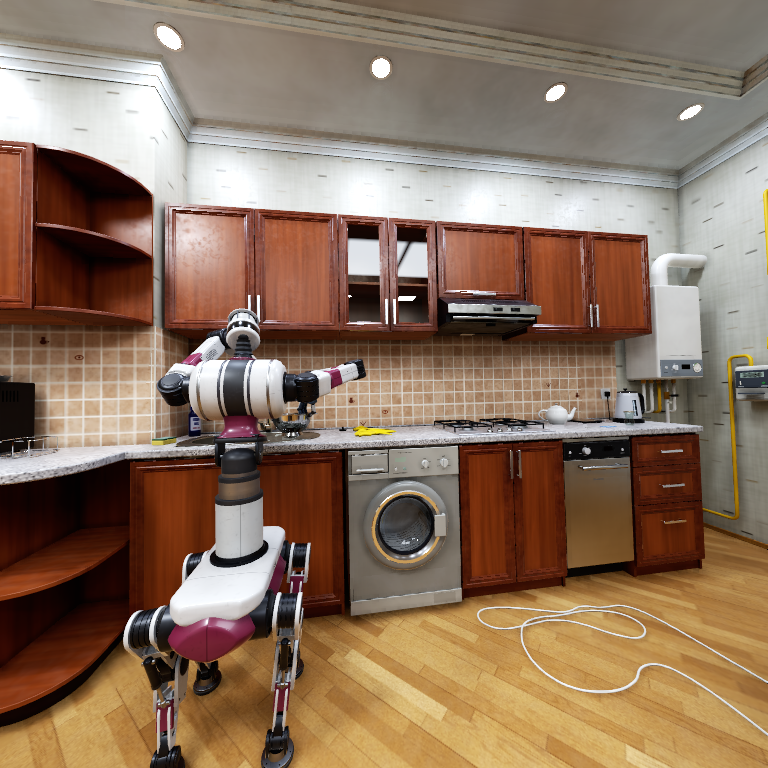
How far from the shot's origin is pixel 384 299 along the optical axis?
1.919 m

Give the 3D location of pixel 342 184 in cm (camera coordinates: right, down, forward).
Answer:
(-29.9, -143.5, 222.6)

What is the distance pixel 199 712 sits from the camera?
1115 mm

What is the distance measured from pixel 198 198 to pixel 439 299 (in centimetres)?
174.8

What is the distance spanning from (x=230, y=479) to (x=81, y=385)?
3.906ft

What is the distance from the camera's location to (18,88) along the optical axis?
1600 millimetres

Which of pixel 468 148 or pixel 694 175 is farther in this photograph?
pixel 694 175

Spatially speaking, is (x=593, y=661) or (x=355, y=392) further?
(x=355, y=392)

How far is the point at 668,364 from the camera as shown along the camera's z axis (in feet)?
7.470

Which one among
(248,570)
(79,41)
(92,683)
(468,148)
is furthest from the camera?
(468,148)

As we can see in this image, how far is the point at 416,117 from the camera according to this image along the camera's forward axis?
204.3 centimetres

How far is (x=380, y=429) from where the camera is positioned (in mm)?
1984

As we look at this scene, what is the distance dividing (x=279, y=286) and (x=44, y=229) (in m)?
0.991

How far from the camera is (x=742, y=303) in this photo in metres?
2.258

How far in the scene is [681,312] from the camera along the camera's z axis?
2.316 m

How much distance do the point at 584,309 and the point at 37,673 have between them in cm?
327.7

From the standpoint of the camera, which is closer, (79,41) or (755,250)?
(79,41)

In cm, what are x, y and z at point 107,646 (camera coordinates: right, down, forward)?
(-115.7, 109.9, 129.5)

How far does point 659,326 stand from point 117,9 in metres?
3.630

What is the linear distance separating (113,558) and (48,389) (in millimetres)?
923

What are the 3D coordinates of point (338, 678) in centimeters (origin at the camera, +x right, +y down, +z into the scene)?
(-18.2, 117.7, 123.7)

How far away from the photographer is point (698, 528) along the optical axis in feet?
6.274

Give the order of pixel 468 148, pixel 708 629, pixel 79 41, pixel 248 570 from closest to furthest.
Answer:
1. pixel 248 570
2. pixel 708 629
3. pixel 79 41
4. pixel 468 148
